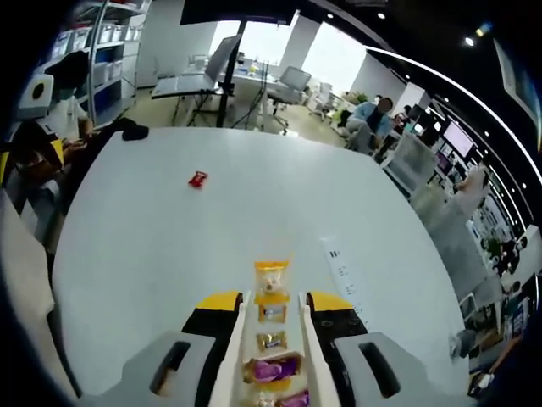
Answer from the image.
Which of pixel (199, 313) and pixel (409, 142) is at the front, depth-wise? Answer in a sentence.

Between pixel (199, 313) and pixel (409, 142), the one closer to the camera is pixel (199, 313).

Which is farther out, pixel (276, 74) or pixel (333, 233)? Answer in a sentence.

Of pixel (276, 74) and pixel (333, 233), the more distant from the viewpoint is pixel (276, 74).

Is the camera more than 0.7 m away from pixel (357, 280)? Answer yes or no.

no

